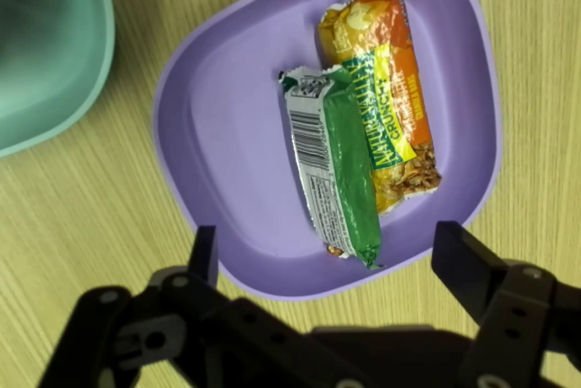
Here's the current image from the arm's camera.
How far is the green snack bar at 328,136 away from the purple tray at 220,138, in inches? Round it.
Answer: It's about 3 in.
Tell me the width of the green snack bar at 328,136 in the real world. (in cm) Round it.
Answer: Close to 4 cm.
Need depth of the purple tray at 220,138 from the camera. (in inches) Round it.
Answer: Maybe 10 in.
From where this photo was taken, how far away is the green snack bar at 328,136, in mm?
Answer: Its depth is about 214 mm.
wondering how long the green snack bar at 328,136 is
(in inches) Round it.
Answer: I'd say 4 in.
